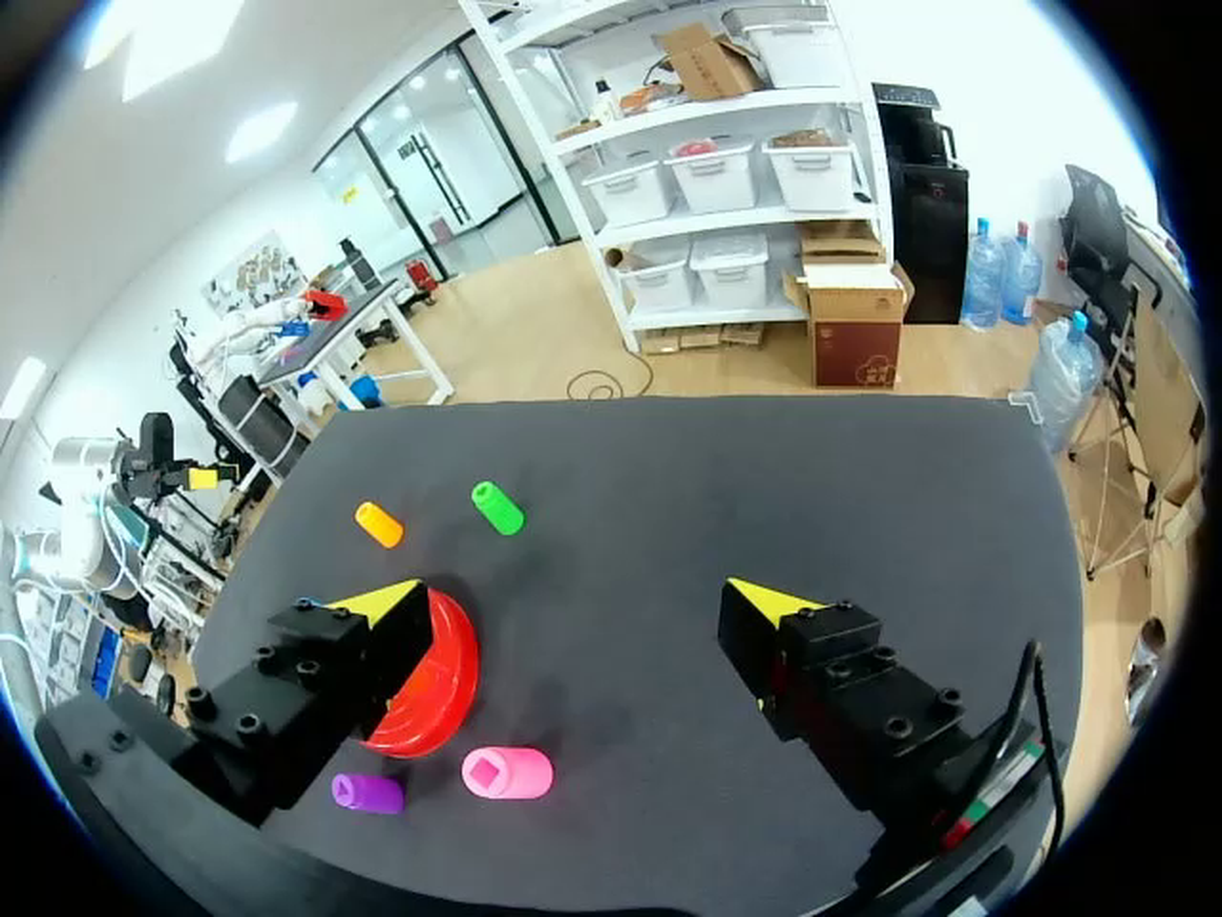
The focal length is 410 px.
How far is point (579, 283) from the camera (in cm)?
260.3
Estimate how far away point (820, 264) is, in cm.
115.5
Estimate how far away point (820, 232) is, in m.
1.228
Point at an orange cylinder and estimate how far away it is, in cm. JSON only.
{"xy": [375, 520], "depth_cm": 41.0}
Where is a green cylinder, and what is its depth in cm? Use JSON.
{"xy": [489, 497], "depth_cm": 34.7}
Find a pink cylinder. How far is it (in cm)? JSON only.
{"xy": [493, 772], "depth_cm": 18.4}
